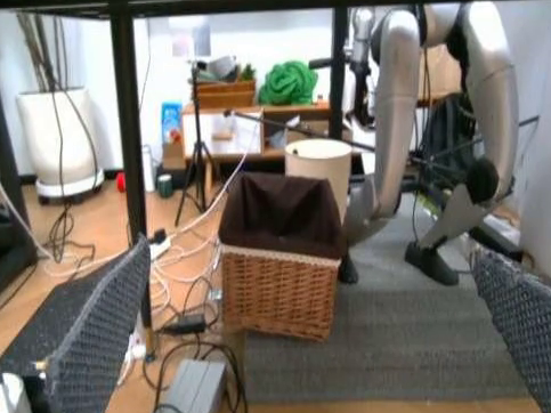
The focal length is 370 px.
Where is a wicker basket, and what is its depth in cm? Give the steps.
Position in the image: (280, 293)
Opposite edges: (224, 285), (333, 301)
Apparent span = √((333 - 224)² + (301 - 285)²) = 110 px
Real span ≈ 28.4 cm
Distance from the camera = focal length · real span / apparent span = 370 · 28.4 / 110 = 95.5 cm
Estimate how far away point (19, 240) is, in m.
1.606
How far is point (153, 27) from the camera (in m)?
2.356
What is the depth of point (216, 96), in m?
2.191
